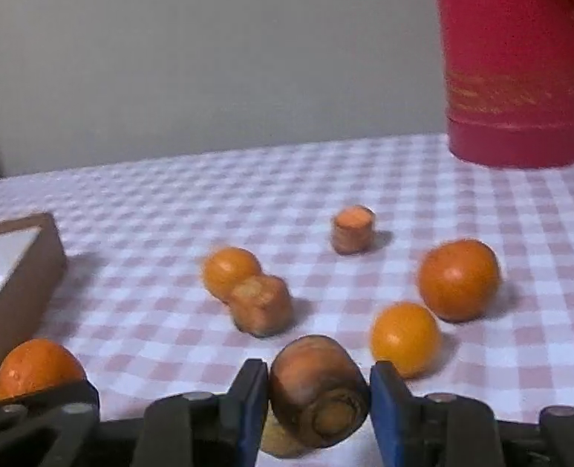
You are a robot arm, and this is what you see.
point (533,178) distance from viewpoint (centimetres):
41.4
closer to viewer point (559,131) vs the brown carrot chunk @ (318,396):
brown carrot chunk @ (318,396)
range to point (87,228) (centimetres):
48.5
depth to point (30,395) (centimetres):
16.4
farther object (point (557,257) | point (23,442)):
point (557,257)
